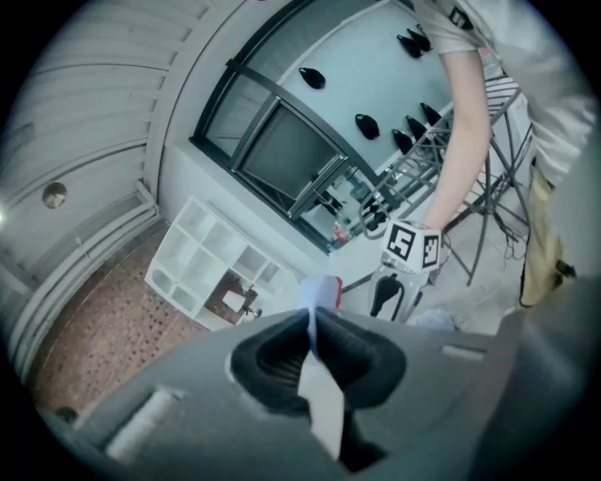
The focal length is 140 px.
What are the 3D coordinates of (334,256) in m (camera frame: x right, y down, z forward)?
(0.322, 0.222, 1.599)

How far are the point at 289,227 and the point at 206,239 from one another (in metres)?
0.807

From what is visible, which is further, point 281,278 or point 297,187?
point 297,187

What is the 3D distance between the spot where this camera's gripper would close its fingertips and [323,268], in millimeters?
1395

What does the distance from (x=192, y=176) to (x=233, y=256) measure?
2.990 ft

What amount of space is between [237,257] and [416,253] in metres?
1.230

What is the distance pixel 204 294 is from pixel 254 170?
1.353 meters

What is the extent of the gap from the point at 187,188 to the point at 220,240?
0.690m

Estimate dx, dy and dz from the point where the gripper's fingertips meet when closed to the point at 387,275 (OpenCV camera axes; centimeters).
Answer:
(15.5, 2.4, 15.0)

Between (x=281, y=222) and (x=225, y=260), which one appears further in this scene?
(x=281, y=222)

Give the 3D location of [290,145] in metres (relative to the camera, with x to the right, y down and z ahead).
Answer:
(-0.160, -0.920, 1.259)

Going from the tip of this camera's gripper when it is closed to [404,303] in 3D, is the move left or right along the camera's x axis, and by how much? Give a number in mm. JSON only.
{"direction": "right", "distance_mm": 168}

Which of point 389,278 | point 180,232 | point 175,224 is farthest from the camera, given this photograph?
point 180,232

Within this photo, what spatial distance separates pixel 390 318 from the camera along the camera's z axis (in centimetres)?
98.8

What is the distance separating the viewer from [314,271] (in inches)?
59.57

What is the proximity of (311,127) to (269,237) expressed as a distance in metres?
1.053

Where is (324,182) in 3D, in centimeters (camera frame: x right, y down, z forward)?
(16.3, -50.5, 124.9)

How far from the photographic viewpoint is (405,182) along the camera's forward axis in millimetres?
1252

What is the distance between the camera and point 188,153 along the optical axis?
1026 millimetres

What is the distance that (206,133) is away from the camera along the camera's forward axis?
1225 millimetres

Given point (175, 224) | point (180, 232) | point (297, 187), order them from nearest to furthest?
point (175, 224), point (180, 232), point (297, 187)

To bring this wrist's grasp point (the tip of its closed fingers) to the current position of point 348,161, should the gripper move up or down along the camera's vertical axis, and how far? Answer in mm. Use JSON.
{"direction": "up", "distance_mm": 711}

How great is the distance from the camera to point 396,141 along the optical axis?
96.9cm

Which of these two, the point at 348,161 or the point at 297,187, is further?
the point at 297,187

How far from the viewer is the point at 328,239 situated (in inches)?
70.97

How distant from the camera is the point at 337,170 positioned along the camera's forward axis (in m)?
1.169

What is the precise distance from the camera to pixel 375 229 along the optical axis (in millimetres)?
1332
